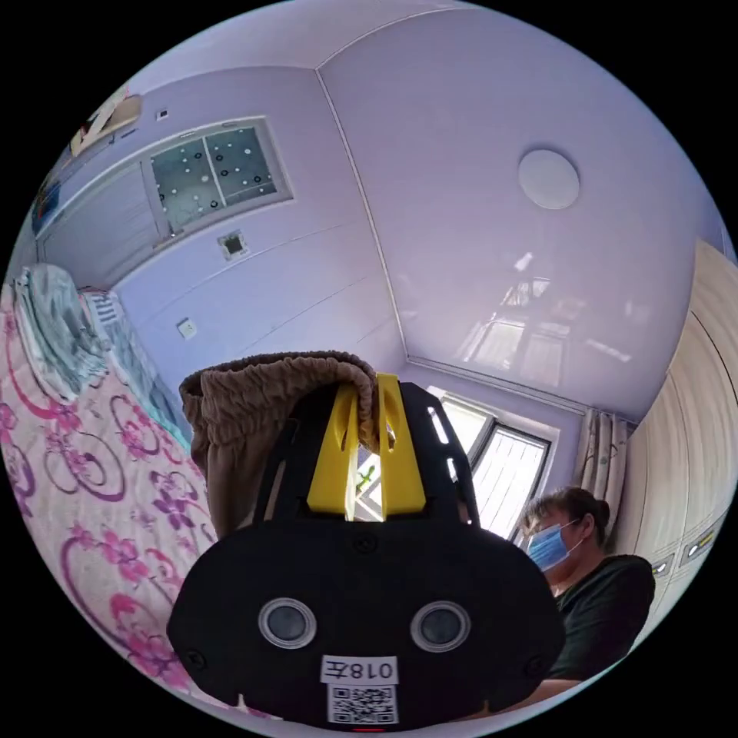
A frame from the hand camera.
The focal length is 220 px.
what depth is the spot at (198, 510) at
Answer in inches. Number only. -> 23.6
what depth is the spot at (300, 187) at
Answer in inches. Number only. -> 66.1
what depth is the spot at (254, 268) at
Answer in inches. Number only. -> 66.0
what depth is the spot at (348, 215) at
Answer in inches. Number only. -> 85.9
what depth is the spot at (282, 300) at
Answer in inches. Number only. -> 77.9
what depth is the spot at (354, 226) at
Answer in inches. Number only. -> 90.3
